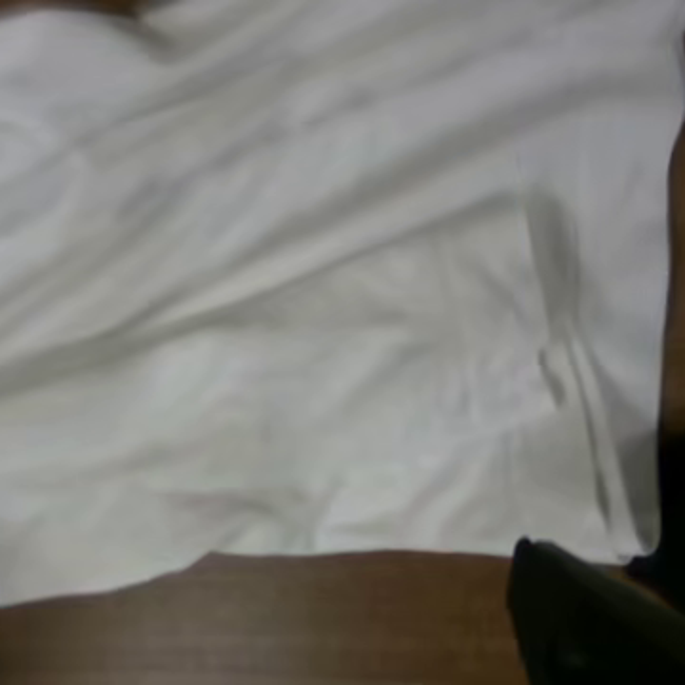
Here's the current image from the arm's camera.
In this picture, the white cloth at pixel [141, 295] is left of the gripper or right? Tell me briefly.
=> I'd say left.
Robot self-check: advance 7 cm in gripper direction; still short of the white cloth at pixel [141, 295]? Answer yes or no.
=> Yes.
